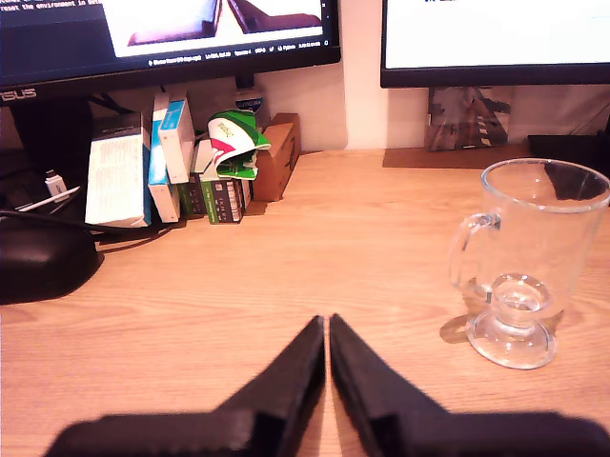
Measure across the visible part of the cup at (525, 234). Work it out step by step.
True size ≈ 12.7 cm
Edge pixels: (483, 354), (552, 159)
Apparent size = sqrt((552 - 483)^2 + (354 - 159)^2) = 207 px
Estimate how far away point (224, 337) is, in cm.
30.4
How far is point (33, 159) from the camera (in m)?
0.535
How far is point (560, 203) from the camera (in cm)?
25.3
